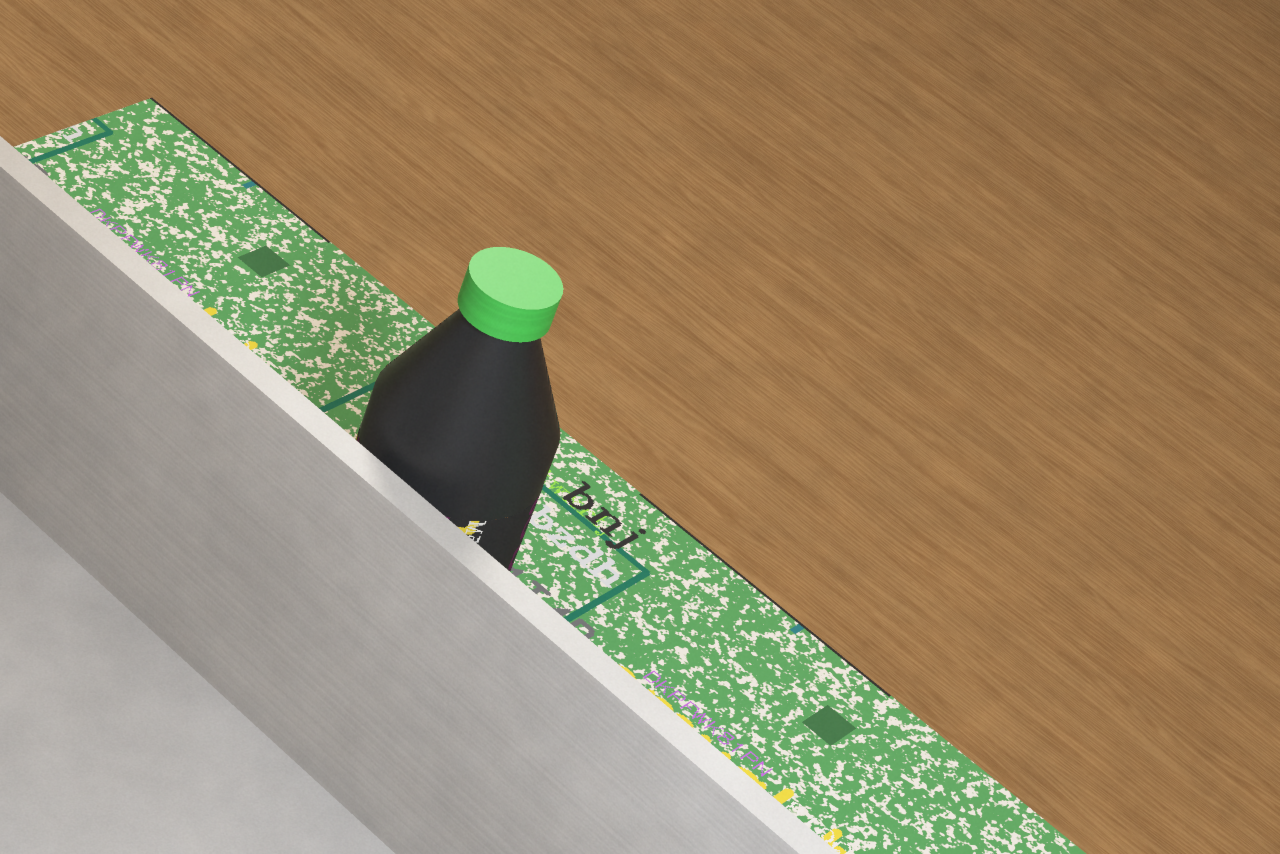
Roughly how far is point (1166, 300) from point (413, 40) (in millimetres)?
738

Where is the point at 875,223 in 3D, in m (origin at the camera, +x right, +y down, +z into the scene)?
(0.215, -0.186, 3.063)

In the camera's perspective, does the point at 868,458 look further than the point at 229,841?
Yes

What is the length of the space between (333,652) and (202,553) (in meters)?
0.060

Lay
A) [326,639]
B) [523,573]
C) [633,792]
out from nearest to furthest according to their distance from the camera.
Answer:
1. [633,792]
2. [326,639]
3. [523,573]

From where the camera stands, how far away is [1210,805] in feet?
8.464

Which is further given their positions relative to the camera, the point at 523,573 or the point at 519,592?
the point at 523,573

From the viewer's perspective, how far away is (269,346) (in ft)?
4.119

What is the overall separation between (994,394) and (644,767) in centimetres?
195.5

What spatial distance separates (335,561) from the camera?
1.045m

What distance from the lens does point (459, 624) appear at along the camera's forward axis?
1018 mm

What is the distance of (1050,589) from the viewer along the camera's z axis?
8.942ft

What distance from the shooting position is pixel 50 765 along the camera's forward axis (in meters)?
1.056

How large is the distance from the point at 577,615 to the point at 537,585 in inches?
0.74

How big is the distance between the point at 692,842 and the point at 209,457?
207mm

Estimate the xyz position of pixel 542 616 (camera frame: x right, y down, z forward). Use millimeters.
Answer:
(-29, 57, 1001)

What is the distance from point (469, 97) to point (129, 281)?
1966 mm

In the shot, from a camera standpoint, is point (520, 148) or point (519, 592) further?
point (520, 148)

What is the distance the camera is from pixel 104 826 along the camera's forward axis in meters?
1.043

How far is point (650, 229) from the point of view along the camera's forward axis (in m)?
2.943

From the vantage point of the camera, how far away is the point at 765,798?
3.184 ft

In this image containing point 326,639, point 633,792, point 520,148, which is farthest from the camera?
point 520,148

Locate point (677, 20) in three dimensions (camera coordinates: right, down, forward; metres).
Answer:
(0.036, -0.392, 3.229)
